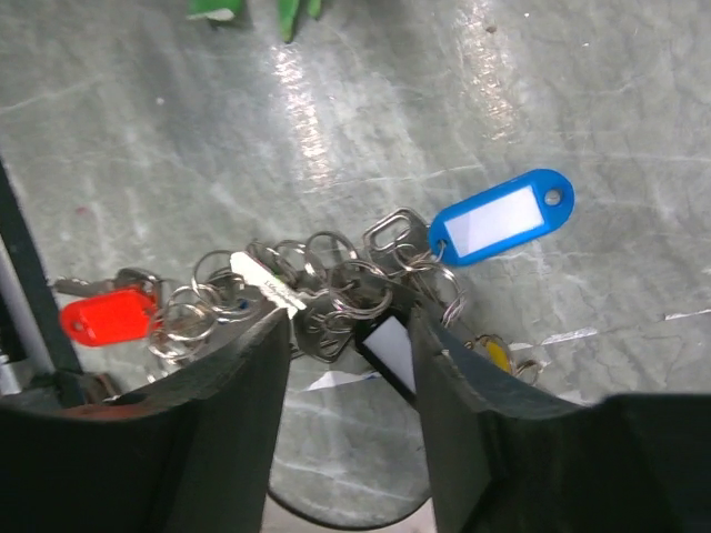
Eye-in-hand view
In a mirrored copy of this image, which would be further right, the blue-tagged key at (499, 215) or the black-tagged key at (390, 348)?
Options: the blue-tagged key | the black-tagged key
the black-tagged key
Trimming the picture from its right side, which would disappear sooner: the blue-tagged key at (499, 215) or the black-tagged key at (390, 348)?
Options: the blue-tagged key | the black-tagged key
the blue-tagged key
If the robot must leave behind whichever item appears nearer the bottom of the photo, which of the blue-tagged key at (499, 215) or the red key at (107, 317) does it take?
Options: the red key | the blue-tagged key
the blue-tagged key
